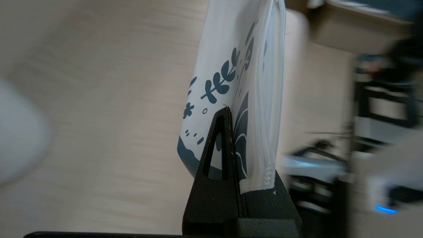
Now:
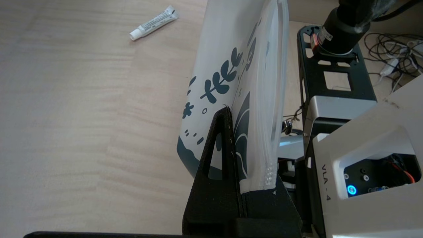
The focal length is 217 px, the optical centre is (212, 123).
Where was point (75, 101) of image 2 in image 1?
[168, 74]
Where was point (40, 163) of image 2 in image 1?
[139, 111]
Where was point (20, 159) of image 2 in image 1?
[126, 105]
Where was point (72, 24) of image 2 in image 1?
[172, 18]
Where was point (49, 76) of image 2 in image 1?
[151, 53]
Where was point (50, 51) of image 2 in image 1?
[154, 35]
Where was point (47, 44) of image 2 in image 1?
[152, 29]
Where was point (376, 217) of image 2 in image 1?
[414, 228]
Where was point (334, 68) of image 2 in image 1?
[387, 96]
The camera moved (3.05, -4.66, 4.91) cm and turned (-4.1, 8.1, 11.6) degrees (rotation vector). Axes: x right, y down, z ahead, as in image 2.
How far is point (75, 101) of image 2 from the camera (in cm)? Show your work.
Match in image 1: (168, 74)
Lens distortion: small
Corrected for the turn = (168, 74) rotated by (4.1, -8.1, -11.6) degrees = (123, 69)
Disparity in x = 123 - 75 = 48 px
Pixels from centre = 123 - 212 = -89 px
Depth = (focal length × move right - pixels from centre × move ahead) / disparity = (217 × 3.05 - (-89) × 4.91) / 48 = (661.85 - (-436.99)) / 48 = 1098.84 / 48 = 22.9 cm
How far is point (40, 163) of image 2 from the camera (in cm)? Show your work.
Match in image 1: (139, 111)
Lens distortion: small
Corrected for the turn = (139, 111) rotated by (4.1, -8.1, -11.6) degrees = (100, 113)
Disparity in x = 100 - 40 = 60 px
Pixels from centre = 100 - 212 = -112 px
Depth = (focal length × move right - pixels from centre × move ahead) / disparity = (217 × 3.05 - (-112) × 4.91) / 60 = (661.85 - (-549.92)) / 60 = 1211.77 / 60 = 20.2 cm
